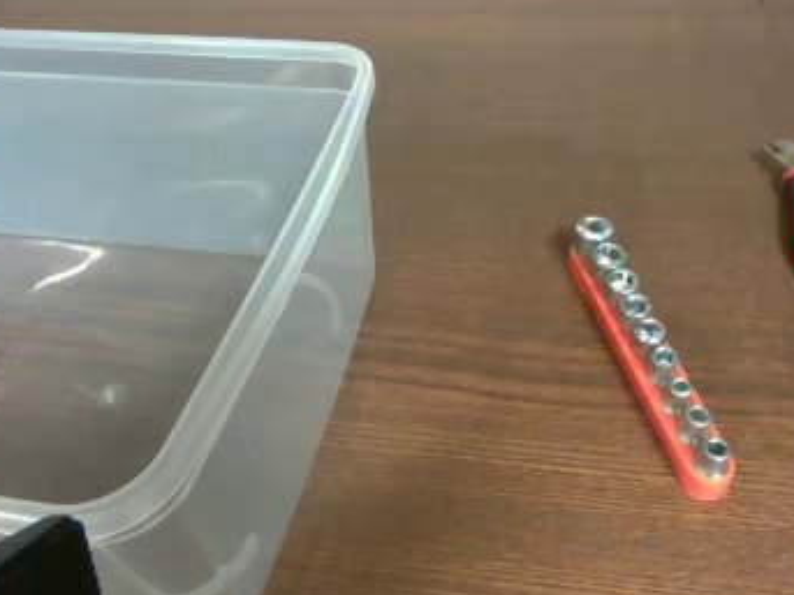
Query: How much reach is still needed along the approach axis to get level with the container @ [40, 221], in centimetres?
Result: ~26.1 centimetres.
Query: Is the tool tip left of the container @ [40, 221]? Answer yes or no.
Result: No.
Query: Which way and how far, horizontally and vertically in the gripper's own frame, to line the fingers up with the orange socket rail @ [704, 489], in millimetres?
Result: 83 millimetres right and 89 millimetres down.
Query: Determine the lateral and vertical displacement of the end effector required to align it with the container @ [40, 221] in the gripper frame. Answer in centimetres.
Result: 19.2 centimetres left and 5.1 centimetres down.
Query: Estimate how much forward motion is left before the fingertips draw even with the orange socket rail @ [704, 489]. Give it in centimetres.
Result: ~11.9 centimetres.
